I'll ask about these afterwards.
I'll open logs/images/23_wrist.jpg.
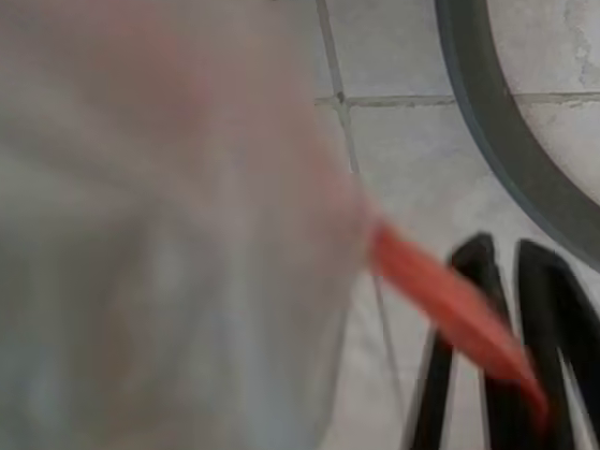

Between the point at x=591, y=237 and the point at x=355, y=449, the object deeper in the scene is the point at x=355, y=449.
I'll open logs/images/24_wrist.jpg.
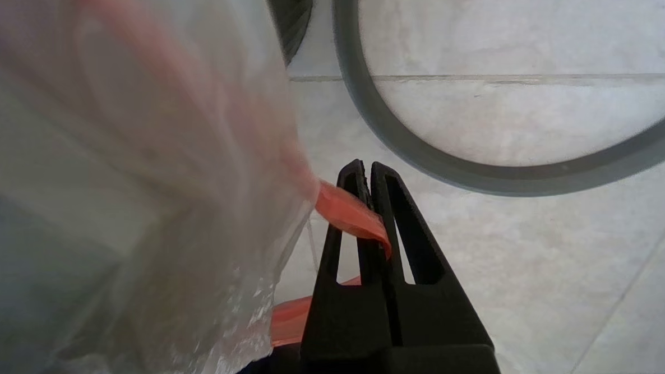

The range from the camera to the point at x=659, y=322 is 0.354 m.
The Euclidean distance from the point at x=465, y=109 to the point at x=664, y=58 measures 0.116 m.
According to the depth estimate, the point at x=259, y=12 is 0.210 m from the camera.
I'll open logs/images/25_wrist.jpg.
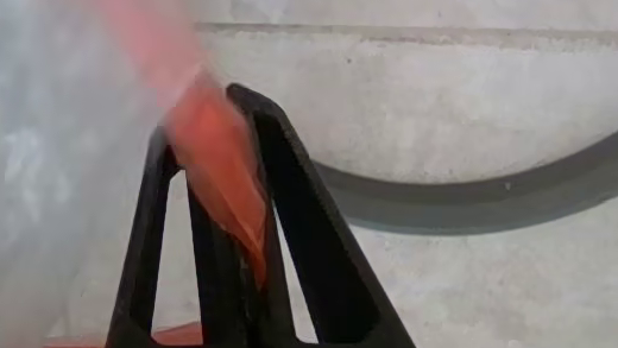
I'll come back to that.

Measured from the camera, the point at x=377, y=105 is 0.334 m away.
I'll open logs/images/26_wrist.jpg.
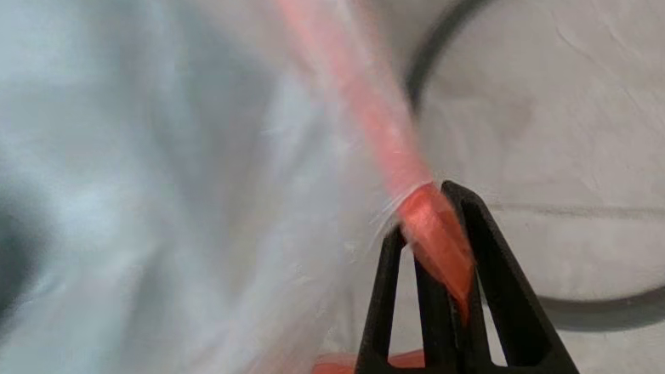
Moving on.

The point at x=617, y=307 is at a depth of 0.367 m.
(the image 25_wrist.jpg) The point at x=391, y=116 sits 0.337 m from the camera.
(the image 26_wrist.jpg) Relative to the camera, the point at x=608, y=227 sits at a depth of 0.353 m.
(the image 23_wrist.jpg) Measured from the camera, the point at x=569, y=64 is 0.226 m away.
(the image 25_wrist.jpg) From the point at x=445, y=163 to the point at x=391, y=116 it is 0.033 m.
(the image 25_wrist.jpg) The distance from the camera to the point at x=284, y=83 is 0.327 m.
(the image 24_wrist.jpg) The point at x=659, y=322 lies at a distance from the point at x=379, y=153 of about 0.340 m.
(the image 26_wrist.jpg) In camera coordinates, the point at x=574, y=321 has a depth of 0.377 m.
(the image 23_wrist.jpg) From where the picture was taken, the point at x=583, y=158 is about 0.242 m away.
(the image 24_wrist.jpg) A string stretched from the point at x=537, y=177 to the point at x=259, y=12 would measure 0.230 m.
